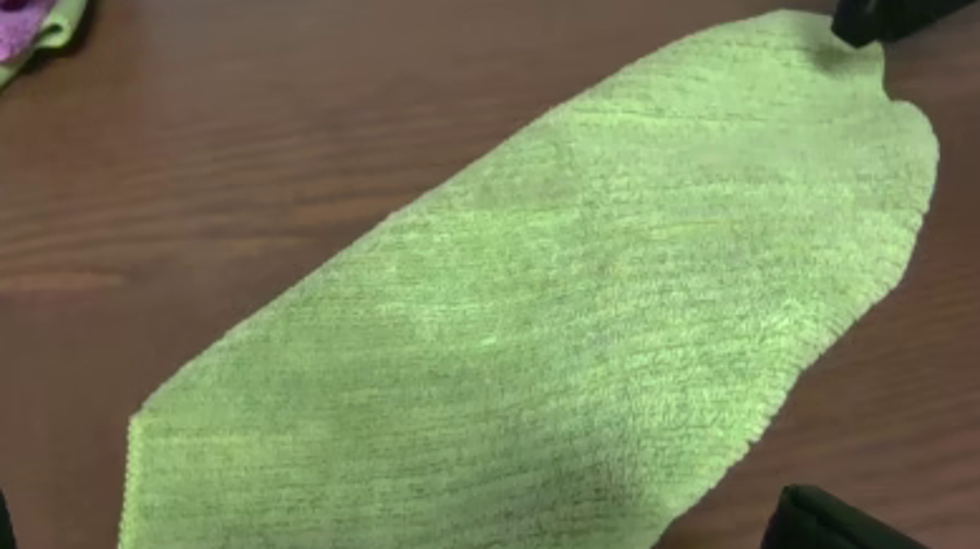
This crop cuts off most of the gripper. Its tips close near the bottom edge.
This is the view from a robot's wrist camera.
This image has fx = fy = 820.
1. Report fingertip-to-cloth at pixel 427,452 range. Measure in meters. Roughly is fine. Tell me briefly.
Something like 0.16 metres.
